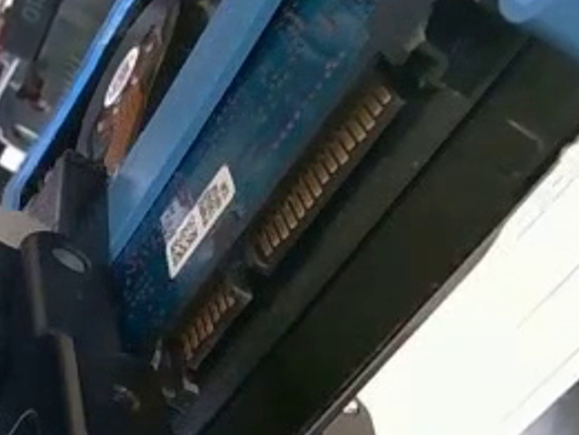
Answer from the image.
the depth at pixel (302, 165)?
about 10.9 cm
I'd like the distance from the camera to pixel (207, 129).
about 13.0 cm
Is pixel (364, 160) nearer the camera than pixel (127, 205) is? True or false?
true
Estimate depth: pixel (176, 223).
about 12.6 cm
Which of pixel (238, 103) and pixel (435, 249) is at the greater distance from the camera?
pixel (238, 103)
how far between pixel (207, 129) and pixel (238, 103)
about 0.7 cm
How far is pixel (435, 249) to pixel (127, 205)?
about 5.5 cm
